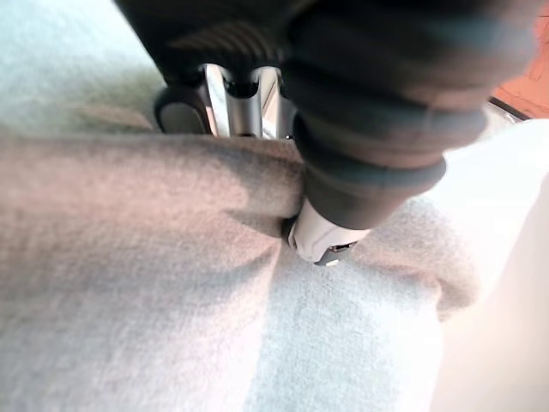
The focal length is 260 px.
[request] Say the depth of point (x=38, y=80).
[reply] 112 mm
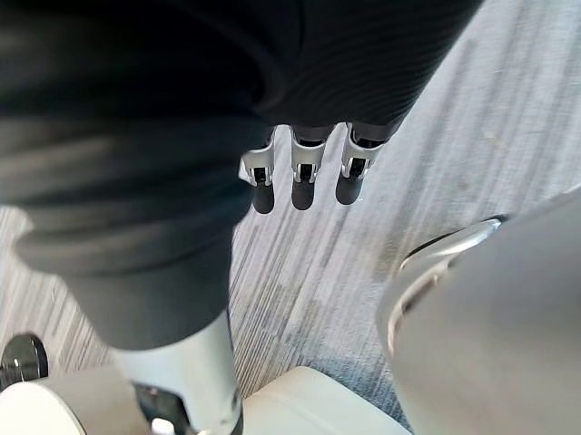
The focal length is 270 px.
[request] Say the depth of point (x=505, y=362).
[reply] 122 mm
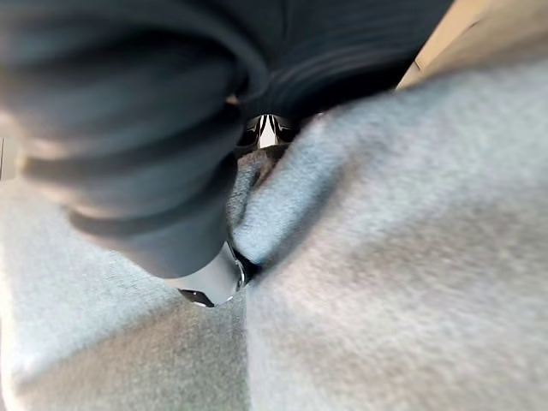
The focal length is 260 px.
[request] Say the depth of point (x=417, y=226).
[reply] 79 mm
